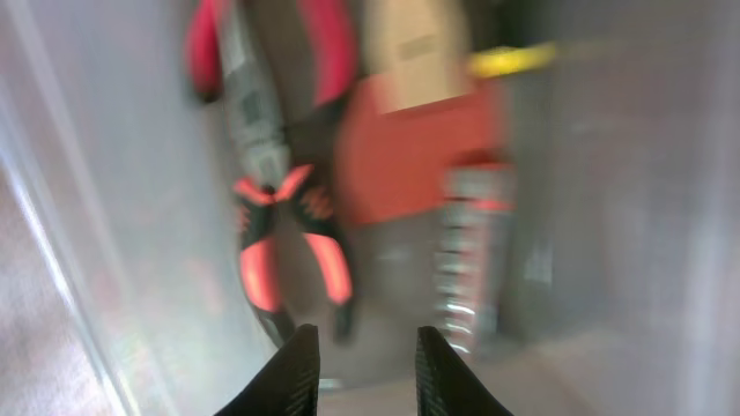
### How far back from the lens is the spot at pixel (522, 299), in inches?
8.9 inches

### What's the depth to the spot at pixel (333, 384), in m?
0.230 metres

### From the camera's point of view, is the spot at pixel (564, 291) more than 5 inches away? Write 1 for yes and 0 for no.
1

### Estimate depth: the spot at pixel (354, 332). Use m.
0.221 metres

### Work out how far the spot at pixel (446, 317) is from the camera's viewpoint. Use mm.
225 millimetres

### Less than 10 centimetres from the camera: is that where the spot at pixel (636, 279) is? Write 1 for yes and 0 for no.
0

